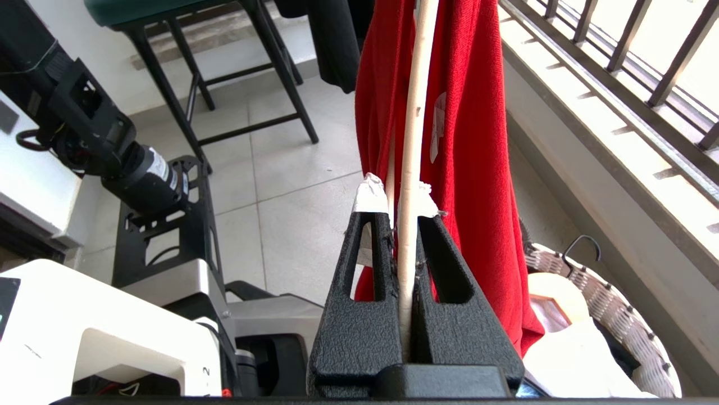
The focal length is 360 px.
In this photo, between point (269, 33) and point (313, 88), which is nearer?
point (269, 33)

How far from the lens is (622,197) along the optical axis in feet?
2.485

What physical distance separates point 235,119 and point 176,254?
102.4 centimetres

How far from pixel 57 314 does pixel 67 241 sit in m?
1.194

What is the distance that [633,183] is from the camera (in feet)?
2.349

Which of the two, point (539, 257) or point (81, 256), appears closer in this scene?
point (539, 257)

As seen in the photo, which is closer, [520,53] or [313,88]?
[520,53]

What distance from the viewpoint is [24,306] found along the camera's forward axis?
0.238 m

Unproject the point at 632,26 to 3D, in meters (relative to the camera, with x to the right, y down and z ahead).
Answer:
(0.542, -0.352, 0.729)

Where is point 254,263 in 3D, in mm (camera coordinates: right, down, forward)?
(-319, 181, 1074)

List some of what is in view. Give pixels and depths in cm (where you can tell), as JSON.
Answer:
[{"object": "basket", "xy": [607, 304], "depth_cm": 54.6}, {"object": "garment", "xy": [477, 169]}, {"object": "dark-legged stool", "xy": [185, 73], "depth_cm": 145.0}]

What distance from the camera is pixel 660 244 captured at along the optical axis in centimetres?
69.4

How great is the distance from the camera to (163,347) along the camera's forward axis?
357 millimetres

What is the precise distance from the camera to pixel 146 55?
3.302 ft

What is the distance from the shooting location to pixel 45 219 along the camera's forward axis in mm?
1127

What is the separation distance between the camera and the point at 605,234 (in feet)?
2.817

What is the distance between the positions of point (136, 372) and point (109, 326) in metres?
0.163

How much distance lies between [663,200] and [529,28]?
1.981 feet
